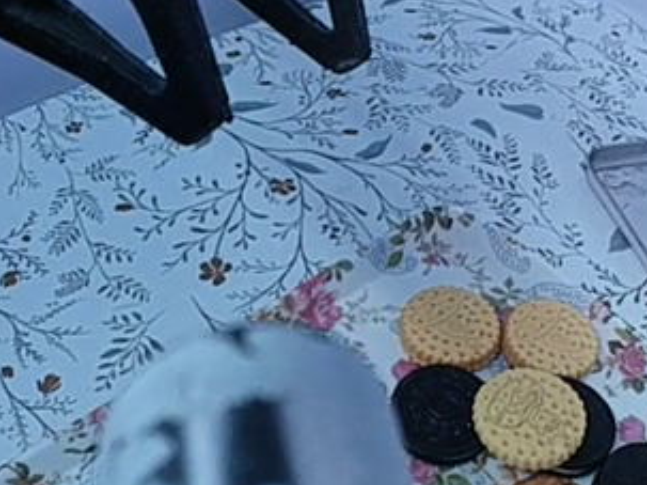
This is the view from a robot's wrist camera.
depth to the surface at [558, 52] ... 549 millimetres.
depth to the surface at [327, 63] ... 234 millimetres.
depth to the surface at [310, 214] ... 410 millimetres.
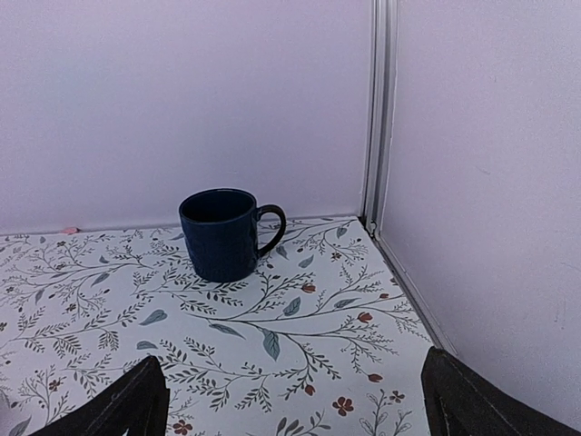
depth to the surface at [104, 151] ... 434 millimetres.
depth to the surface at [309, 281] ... 354 millimetres.
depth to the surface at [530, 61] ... 170 millimetres.
